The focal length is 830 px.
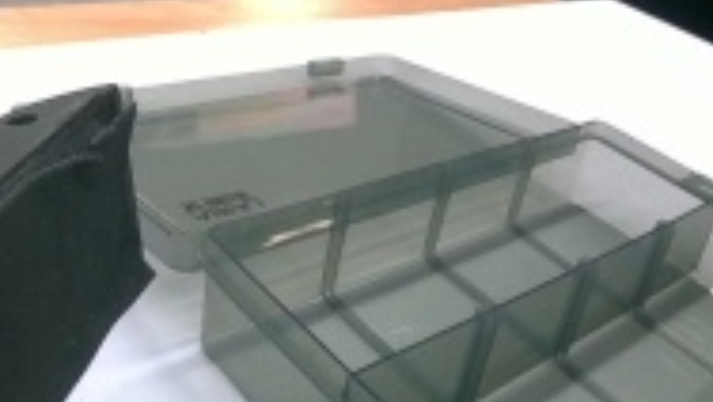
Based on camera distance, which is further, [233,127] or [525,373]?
[233,127]

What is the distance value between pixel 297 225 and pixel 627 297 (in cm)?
12.4

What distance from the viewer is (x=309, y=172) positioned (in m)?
0.352

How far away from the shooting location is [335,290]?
0.287 metres

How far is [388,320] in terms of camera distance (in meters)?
0.281

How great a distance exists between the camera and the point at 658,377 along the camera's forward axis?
0.910 ft

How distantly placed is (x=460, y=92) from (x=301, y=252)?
0.207 metres

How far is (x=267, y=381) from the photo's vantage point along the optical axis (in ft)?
0.784

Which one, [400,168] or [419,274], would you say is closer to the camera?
[419,274]

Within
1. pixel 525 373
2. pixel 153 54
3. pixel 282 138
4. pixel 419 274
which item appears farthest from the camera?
pixel 153 54

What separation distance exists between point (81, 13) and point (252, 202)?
8.98 inches

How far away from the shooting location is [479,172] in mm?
315

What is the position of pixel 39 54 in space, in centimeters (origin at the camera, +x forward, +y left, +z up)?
(41.4, 15.3, 7.2)

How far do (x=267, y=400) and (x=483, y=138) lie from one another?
0.210 metres

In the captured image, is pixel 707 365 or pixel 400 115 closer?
pixel 707 365

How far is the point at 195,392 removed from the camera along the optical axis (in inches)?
9.72

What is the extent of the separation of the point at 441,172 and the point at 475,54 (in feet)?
0.787

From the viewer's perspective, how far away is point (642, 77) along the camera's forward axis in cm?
54.0

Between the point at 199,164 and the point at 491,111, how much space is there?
0.166 meters

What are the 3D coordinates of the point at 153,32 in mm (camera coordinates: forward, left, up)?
(478, 115, 97)

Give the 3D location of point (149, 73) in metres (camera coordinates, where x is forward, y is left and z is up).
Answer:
(0.420, 0.102, 0.064)

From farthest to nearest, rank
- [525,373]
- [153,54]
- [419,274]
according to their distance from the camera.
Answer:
[153,54] > [419,274] > [525,373]

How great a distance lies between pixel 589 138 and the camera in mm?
352
